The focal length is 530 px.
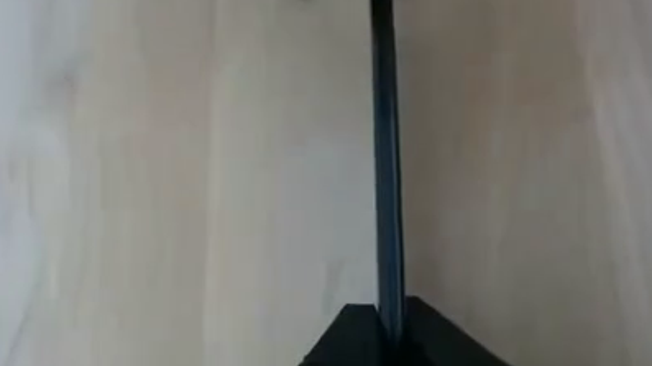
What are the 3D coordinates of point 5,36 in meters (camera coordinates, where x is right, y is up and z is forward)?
(-0.105, 0.048, 0.179)

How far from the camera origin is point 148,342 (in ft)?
0.432

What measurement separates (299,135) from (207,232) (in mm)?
34

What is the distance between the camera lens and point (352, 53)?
13.4cm

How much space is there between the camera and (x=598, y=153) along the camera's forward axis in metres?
0.109

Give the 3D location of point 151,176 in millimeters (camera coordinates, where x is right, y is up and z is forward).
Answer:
(-47, 2, 145)

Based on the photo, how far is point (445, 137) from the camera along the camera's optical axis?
12.1 cm

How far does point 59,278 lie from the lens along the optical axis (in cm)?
14.6

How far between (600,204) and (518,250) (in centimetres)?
1.9

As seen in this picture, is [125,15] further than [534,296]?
Yes

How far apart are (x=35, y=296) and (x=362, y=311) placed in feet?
0.334

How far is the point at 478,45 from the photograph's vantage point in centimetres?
12.4

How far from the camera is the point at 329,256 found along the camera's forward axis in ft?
0.401

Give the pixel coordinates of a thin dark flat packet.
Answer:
(383, 137)

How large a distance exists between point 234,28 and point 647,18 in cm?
10.0

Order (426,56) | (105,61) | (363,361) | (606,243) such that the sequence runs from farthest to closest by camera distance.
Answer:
(105,61) → (426,56) → (606,243) → (363,361)

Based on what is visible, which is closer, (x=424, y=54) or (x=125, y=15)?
(x=424, y=54)

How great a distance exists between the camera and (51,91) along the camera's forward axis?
166 mm
